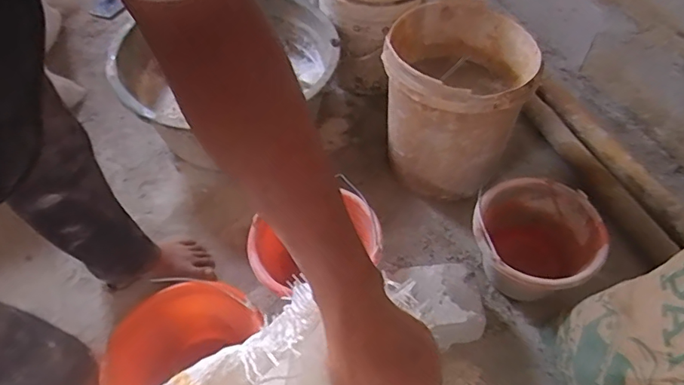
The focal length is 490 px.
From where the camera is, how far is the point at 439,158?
0.978 m

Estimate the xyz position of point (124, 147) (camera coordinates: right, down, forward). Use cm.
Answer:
(-52.0, -10.9, 118.8)

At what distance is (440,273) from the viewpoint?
878mm

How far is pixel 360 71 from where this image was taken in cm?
122.3

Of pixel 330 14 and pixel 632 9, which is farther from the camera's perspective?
pixel 330 14

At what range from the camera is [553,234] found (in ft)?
3.004

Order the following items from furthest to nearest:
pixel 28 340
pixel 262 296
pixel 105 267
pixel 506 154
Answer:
pixel 506 154 → pixel 262 296 → pixel 105 267 → pixel 28 340

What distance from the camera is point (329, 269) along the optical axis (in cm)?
34.3

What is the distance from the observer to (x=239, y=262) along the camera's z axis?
3.338 ft

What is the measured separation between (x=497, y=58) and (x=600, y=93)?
336mm

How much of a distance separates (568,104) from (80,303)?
1.128 meters

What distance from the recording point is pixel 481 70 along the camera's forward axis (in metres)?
1.002

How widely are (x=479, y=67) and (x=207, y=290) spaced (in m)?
0.690

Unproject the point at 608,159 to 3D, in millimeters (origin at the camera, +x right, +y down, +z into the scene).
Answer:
(575, -71, 1021)

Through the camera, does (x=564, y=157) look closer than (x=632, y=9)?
No

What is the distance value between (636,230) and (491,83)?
42.0cm

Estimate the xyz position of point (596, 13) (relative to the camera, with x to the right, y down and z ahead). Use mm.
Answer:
(573, -403, 1054)

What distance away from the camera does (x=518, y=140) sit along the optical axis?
3.693 ft

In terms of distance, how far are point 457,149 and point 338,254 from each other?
0.652m

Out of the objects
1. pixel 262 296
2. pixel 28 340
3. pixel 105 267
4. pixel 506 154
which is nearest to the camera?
pixel 28 340

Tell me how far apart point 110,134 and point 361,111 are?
0.626m

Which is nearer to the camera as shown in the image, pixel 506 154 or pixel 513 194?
pixel 513 194

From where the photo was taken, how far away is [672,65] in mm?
927
